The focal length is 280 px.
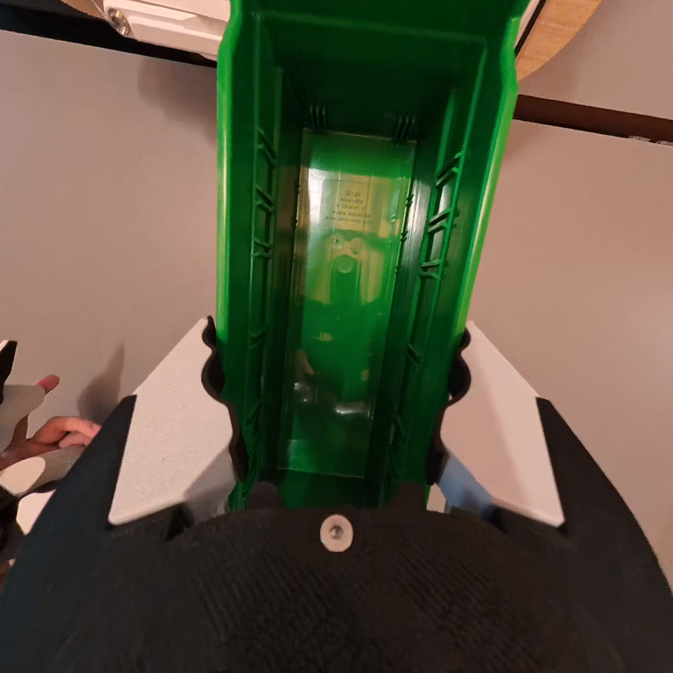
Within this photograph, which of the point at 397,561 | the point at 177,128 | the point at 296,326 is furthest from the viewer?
the point at 177,128

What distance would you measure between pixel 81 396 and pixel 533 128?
56.6 centimetres

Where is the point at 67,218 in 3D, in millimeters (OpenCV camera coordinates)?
(-283, -124, 296)

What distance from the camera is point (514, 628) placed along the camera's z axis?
1.57 inches

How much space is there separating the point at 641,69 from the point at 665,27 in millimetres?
34

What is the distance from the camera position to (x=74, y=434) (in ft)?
0.938

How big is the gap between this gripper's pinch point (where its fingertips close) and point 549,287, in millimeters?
273

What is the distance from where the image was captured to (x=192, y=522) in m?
0.062

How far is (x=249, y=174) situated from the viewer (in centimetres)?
12.3

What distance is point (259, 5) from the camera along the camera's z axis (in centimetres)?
10.9

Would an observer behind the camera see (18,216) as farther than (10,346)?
Yes

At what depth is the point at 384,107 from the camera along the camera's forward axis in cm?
15.9

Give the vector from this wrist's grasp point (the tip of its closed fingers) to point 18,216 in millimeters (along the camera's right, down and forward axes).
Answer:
(-335, -112, 144)

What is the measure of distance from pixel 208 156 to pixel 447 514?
1.135 feet

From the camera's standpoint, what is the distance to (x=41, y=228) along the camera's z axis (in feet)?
0.982

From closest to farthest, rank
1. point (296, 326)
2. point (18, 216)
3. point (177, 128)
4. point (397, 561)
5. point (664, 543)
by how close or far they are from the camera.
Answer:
1. point (397, 561)
2. point (296, 326)
3. point (177, 128)
4. point (18, 216)
5. point (664, 543)

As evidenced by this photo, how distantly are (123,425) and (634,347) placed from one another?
0.450 metres

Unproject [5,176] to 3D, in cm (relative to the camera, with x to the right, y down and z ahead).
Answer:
(-33.9, -16.4, 28.9)

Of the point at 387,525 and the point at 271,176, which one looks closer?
the point at 387,525

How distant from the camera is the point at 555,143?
0.271 meters

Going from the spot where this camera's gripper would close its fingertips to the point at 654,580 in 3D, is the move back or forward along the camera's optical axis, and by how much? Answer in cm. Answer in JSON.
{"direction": "back", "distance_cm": 10.5}

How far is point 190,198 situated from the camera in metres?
0.290

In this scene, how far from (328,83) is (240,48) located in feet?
0.189

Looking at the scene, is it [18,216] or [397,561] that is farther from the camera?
[18,216]

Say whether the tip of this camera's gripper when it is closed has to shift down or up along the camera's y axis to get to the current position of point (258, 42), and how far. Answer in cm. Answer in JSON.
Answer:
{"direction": "up", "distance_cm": 10.6}

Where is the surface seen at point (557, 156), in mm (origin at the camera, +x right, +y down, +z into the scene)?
(215, -174, 274)

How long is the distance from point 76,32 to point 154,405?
0.408 m
